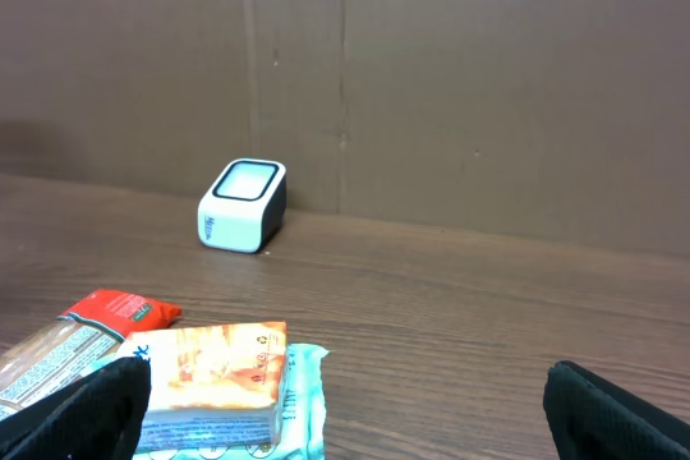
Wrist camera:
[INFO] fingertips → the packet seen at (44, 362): 12.5 in.
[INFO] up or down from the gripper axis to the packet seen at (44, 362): Down.
